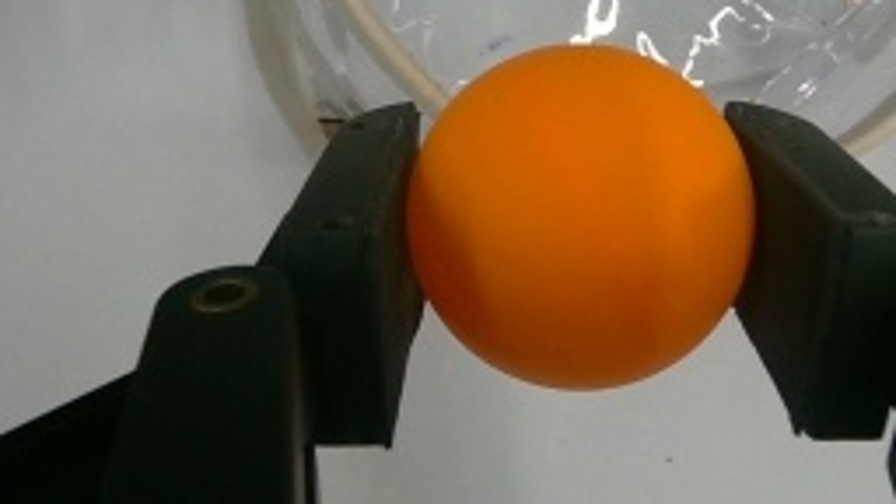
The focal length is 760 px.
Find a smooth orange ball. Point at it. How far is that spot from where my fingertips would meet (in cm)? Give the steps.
Where the fingertips would meet: at (577, 225), depth ~ 11.2 cm
Smooth orange ball: at (582, 201), depth ~ 8.6 cm
Forward = object depth - fingertip depth = 8.6 - 11.2 = -2.6 cm
Right of the fingertips ~ -0.1 cm
Down from the fingertips ~ -0.4 cm
Distance = sqrt(forward**2 + right**2 + down**2) = sqrt((-2.6)**2 + (-0.1)**2 + (-0.4)**2) = 2.6 cm
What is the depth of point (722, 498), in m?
0.318
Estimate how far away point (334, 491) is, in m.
0.324
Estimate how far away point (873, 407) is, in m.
0.082
